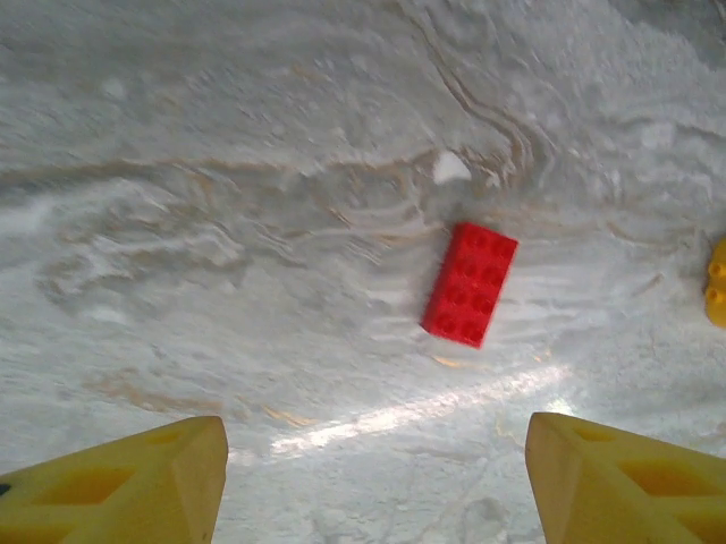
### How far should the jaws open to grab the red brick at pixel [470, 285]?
Close to 0.035 meters.

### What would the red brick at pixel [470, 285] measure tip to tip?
Roughly 0.064 meters at its longest.

